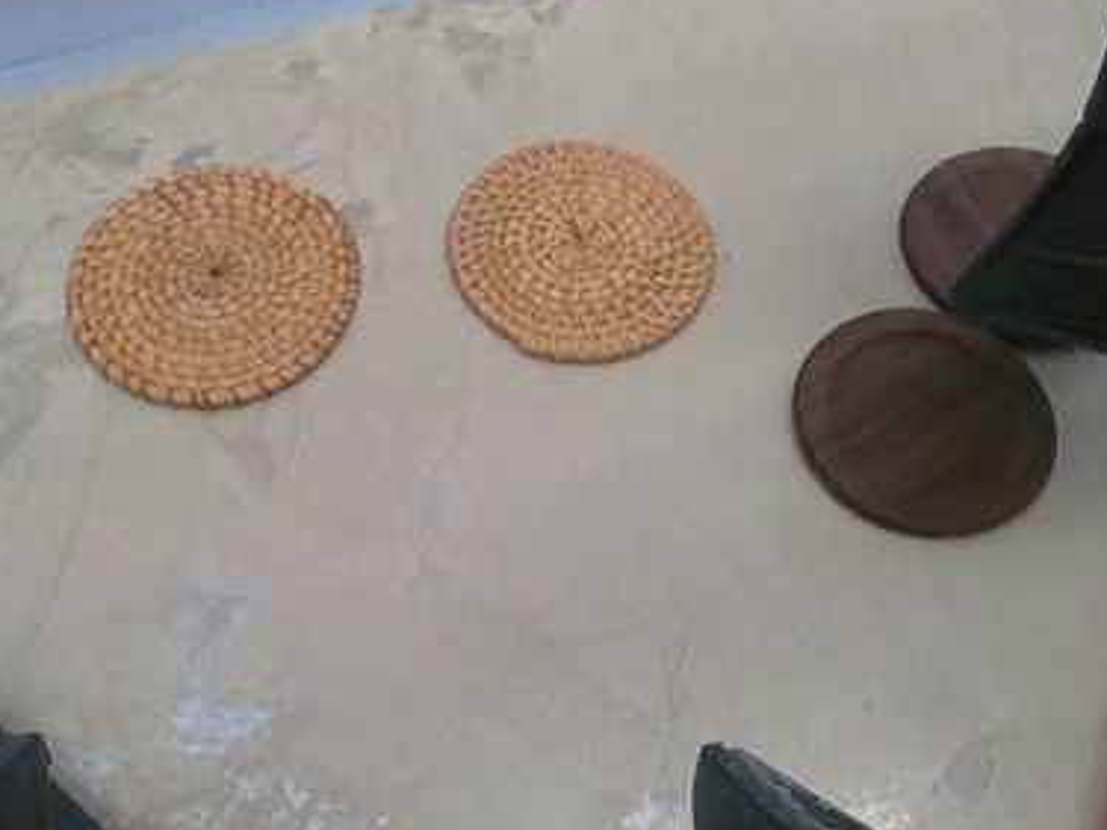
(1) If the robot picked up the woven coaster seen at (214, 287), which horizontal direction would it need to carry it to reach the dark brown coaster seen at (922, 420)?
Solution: Right
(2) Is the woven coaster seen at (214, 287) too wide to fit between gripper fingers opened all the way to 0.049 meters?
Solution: Yes
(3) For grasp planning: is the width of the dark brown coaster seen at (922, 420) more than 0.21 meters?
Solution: No
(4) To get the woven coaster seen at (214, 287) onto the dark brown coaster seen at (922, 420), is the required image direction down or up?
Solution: Down
